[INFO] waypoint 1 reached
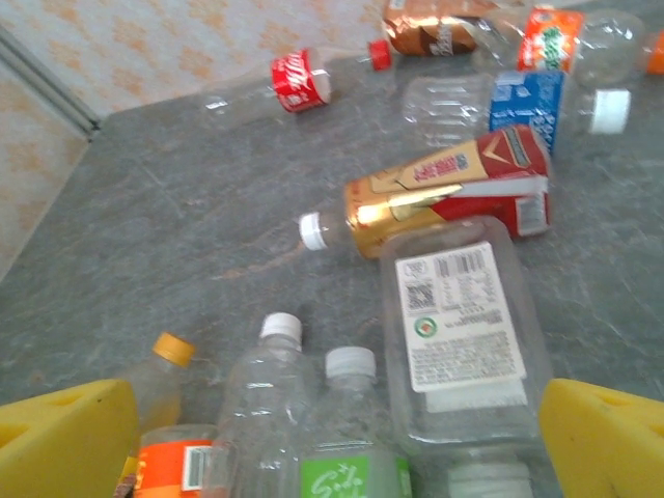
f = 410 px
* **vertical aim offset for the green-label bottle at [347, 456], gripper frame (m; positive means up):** -0.12
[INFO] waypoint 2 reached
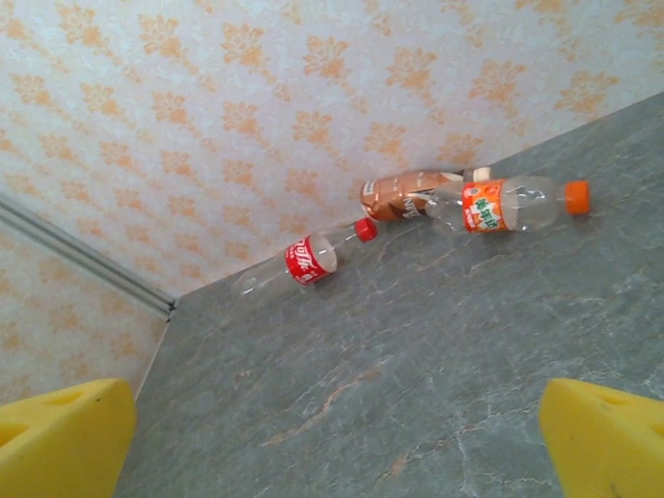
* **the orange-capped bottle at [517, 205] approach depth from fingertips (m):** 0.30
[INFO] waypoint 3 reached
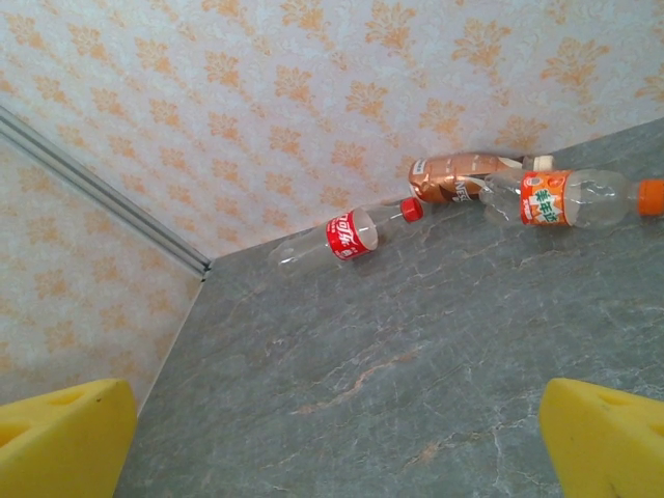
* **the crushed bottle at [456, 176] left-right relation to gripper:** right
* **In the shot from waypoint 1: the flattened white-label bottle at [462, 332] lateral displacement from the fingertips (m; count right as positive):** +0.07
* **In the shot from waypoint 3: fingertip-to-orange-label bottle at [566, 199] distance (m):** 0.36
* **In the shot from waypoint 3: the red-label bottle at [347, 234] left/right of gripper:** right
